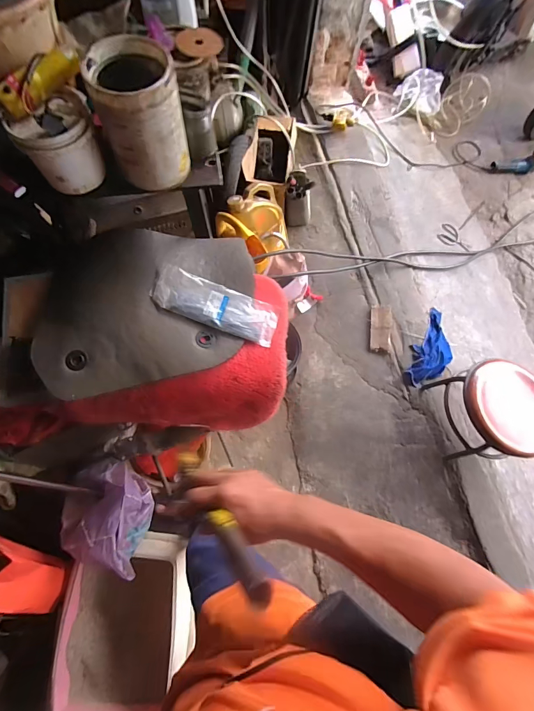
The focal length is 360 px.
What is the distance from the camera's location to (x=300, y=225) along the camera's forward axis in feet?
4.82

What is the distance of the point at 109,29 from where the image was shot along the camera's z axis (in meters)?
0.70

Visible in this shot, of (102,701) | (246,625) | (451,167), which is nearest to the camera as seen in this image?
(246,625)

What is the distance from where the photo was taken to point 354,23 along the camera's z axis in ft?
4.76

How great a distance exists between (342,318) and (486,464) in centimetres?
68.2

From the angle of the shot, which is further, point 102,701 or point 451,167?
point 451,167

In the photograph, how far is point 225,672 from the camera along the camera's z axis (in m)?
0.40

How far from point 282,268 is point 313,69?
3.269 ft

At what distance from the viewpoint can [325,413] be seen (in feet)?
4.16

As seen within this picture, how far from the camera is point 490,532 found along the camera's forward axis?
1.08 m

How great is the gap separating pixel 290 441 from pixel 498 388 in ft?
2.16

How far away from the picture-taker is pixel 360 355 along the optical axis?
130.0cm

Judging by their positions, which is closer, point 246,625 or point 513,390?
point 246,625

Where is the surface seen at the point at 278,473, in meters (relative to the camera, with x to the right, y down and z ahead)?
(0.038, 0.402, 1.222)

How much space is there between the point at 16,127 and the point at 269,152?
3.262 ft

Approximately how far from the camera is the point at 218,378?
28.88 inches

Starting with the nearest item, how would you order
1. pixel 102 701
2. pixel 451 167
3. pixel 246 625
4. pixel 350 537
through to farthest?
pixel 350 537 → pixel 246 625 → pixel 102 701 → pixel 451 167

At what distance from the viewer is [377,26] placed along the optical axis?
6.338 feet

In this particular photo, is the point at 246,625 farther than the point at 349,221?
No

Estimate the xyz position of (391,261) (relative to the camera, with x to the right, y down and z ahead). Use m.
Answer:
(0.483, -0.365, 1.386)

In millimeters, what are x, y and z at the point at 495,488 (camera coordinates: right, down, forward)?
(728, 424, 1139)

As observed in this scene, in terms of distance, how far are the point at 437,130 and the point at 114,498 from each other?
7.127 ft

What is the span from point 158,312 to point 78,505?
0.66 m
